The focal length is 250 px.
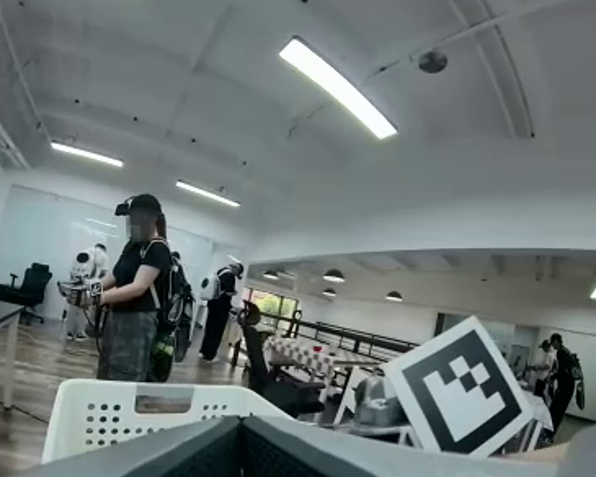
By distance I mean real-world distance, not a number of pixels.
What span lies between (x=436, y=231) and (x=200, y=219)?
4432 millimetres

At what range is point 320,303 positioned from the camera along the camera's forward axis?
5801 millimetres

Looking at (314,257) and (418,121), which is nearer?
(418,121)

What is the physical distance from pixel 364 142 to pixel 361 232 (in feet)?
4.46

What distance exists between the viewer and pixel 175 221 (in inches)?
192.23

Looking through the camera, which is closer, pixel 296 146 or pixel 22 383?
pixel 22 383

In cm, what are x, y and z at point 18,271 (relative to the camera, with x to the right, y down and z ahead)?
(-489.0, 26.6, 265.4)

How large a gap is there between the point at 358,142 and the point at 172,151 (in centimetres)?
315.5

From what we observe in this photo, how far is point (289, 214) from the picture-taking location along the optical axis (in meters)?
5.31

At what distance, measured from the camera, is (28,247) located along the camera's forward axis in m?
2.87

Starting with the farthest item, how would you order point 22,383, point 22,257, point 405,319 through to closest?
1. point 405,319
2. point 22,257
3. point 22,383

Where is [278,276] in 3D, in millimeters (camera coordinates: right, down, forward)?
(-437, 870, 5616)

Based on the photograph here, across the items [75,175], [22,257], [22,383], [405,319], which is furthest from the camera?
[405,319]

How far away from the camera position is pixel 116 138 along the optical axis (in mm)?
3774

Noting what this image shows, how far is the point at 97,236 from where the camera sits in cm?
379.8

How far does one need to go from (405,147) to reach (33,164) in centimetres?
638.7

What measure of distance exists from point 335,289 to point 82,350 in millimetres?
5291

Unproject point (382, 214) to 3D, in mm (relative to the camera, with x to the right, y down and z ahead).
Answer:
(1231, -363, 3688)

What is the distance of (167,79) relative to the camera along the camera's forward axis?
2.89 meters

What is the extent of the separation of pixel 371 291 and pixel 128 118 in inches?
242.70

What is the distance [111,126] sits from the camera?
3.40 metres

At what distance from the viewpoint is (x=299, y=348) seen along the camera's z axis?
2.37 m

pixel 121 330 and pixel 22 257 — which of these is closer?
pixel 121 330
